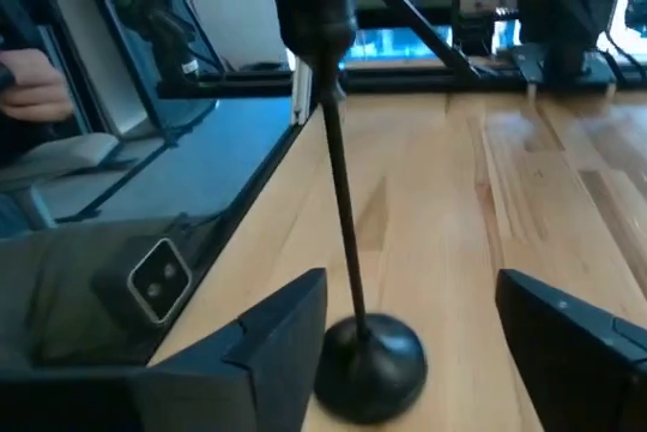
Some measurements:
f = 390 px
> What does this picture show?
A black object with a thin stem and a round base stands on a light wooden tabletop between two dark gripper fingers, with black frames and equipment around it.
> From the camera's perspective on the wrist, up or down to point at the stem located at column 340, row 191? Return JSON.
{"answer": "up"}
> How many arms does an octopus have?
Eight
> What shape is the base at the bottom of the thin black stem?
Round
